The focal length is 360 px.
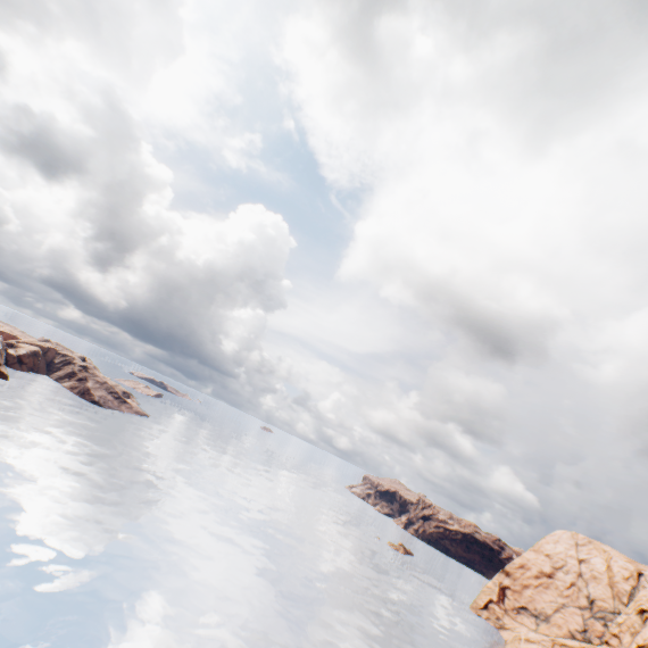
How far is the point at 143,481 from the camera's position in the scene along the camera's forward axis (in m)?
72.4

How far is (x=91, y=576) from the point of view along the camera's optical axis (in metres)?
38.4

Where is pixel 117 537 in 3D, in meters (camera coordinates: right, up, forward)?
(-28.07, -28.97, 48.23)

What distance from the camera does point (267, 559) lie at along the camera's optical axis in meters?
64.1

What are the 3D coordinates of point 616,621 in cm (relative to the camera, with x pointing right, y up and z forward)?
(5685, -5833, 7467)

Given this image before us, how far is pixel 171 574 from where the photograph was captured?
4586 centimetres

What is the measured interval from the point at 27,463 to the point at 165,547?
26961mm

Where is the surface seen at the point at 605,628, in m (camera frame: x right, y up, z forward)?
(60.34, -65.90, 82.37)

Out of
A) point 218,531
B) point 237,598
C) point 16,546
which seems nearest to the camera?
point 16,546

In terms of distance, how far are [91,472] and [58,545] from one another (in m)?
26.8

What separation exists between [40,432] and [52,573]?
46.7 metres

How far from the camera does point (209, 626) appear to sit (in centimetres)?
3985

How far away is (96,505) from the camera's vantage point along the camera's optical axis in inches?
2117

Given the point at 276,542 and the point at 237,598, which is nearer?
the point at 237,598

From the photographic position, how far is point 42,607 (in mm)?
31553

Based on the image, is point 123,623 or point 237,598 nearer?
point 123,623

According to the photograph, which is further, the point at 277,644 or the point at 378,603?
the point at 378,603

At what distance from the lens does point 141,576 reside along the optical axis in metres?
42.5

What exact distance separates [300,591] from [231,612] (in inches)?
692

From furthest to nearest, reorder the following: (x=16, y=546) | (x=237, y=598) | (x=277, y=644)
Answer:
(x=237, y=598) → (x=277, y=644) → (x=16, y=546)

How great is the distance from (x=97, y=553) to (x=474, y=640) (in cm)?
7284

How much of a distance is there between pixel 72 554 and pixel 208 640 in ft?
59.6

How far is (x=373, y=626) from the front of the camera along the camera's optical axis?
58.4 metres
